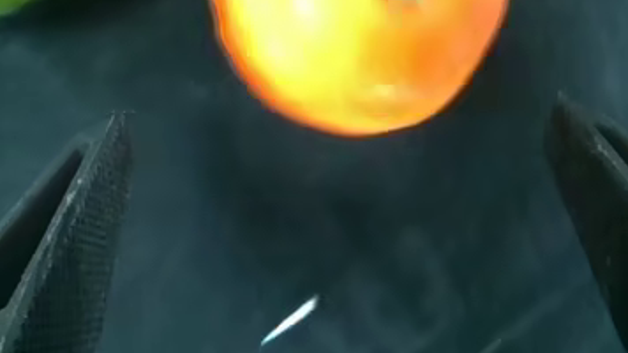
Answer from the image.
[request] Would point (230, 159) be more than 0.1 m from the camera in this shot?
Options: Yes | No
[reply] Yes
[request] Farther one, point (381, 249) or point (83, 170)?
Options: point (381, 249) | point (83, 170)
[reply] point (381, 249)
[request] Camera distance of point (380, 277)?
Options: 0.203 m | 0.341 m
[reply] 0.203 m
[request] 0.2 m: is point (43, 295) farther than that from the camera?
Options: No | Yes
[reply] No
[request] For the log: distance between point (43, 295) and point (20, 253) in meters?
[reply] 0.011 m
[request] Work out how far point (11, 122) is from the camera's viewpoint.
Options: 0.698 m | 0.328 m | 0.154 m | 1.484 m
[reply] 0.154 m
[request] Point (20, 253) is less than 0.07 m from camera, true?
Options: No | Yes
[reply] No
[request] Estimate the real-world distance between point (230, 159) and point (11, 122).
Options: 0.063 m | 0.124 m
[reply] 0.063 m
